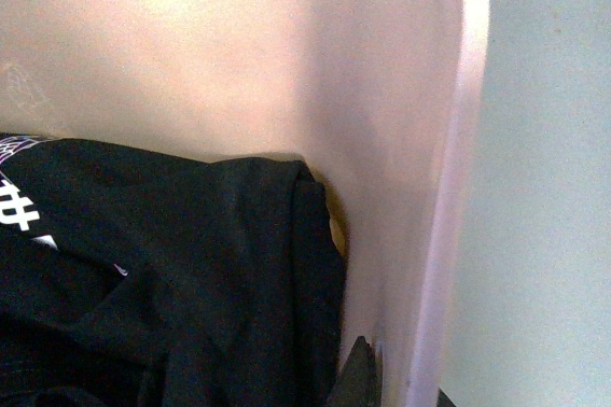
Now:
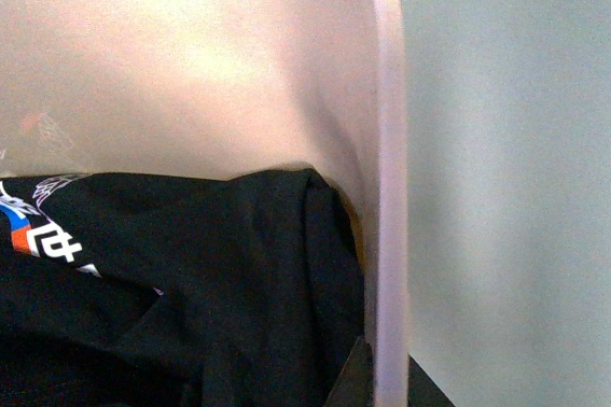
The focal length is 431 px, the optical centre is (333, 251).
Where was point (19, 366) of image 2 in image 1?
out of view
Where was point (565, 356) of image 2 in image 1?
out of view
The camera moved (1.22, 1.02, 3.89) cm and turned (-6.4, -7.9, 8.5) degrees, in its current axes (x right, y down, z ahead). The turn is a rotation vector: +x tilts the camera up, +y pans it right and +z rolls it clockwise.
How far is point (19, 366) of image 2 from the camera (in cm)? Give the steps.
Same point in image 1: out of view, so can't triangulate
Depth by eye ≈ 21.4 cm
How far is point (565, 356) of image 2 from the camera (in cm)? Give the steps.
Same point in image 1: out of view, so can't triangulate
Depth by eye ≈ 25.9 cm
